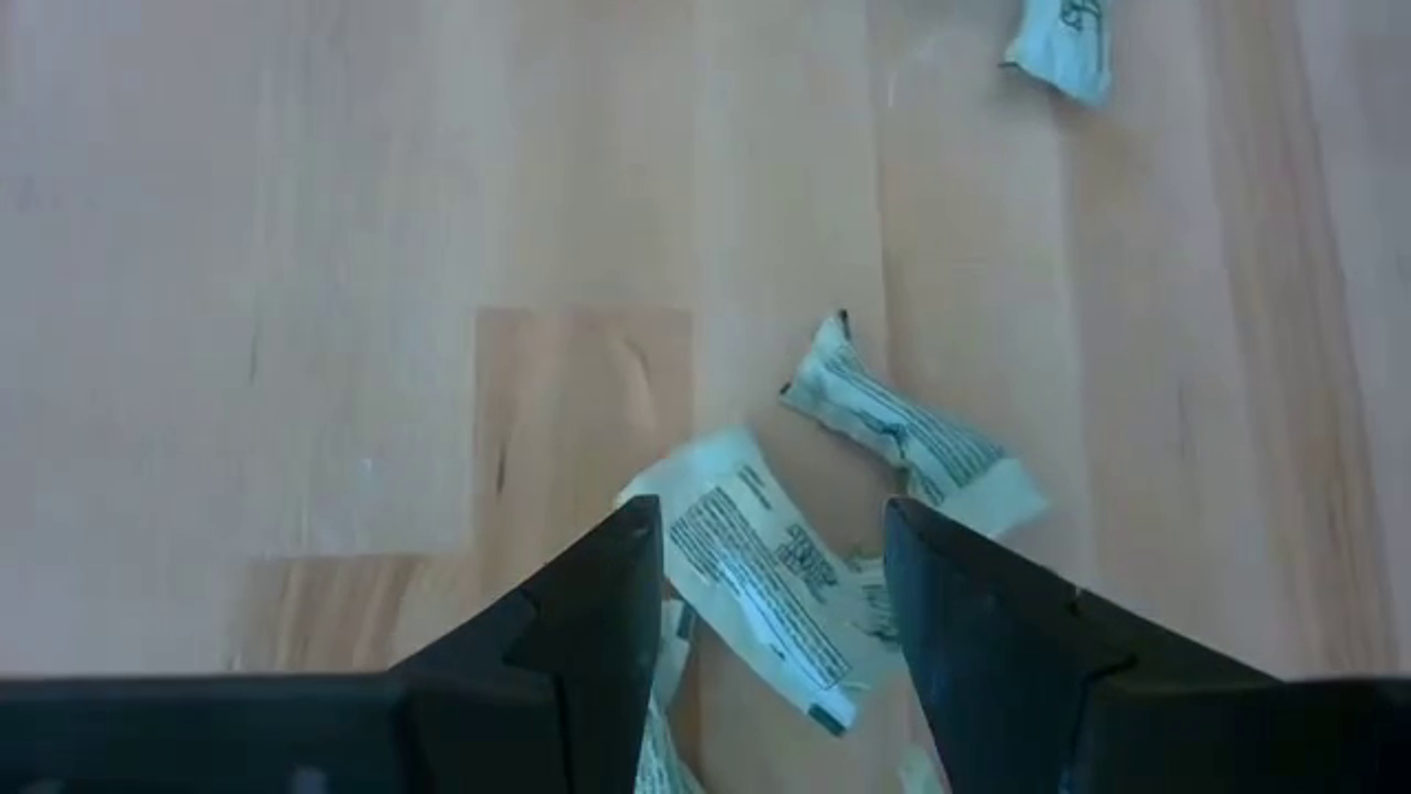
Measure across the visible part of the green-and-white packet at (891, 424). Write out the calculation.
True span ≈ 5.6 cm
Opposite edges: (808, 354), (1012, 526)
Span in pixels = √((1012 − 808)² + (526 − 354)²) = 267 px
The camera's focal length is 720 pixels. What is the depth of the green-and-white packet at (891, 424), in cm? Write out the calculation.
Distance = focal length × true span / span in pixels = 720 × 5.6 / 267 = 15.1 cm
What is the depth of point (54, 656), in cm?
12.2
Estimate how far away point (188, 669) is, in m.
0.13
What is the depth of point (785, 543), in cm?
14.0
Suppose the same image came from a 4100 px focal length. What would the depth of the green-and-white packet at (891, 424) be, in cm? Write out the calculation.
Distance = focal length × true span / span in pixels = 4100 × 5.6 / 267 = 86.0 cm
